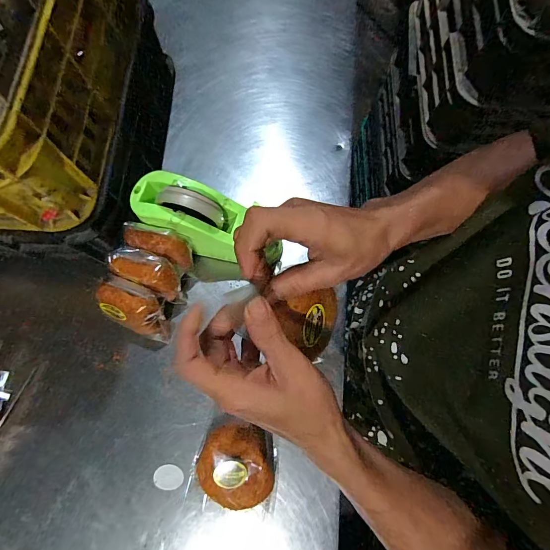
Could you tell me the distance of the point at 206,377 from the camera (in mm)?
215

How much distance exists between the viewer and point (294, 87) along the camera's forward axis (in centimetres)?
59.7

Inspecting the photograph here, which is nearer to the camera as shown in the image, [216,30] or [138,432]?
[138,432]

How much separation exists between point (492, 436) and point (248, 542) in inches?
13.59

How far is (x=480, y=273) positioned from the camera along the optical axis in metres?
0.28

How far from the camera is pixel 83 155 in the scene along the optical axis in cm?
39.2

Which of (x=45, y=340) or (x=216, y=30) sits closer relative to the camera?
(x=45, y=340)

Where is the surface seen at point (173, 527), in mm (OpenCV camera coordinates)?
(-127, 319, 416)

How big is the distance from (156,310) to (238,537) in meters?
0.31

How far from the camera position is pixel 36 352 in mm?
499

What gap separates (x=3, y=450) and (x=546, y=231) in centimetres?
65.4

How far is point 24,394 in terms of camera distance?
479mm

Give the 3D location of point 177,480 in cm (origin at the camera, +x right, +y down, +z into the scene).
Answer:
(-12.7, 26.8, 43.2)

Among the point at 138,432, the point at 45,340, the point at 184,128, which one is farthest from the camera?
the point at 184,128

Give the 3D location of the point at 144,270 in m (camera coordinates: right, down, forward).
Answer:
(-0.167, -0.006, 0.429)

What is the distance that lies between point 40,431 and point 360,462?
1.494 feet

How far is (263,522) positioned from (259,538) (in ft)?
0.06

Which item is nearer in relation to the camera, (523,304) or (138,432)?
(523,304)

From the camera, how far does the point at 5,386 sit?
18.71 inches

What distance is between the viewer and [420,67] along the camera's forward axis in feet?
2.46

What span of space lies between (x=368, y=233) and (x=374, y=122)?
951 mm

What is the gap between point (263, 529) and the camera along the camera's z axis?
422mm

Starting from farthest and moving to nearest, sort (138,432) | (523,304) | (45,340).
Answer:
(45,340) > (138,432) > (523,304)
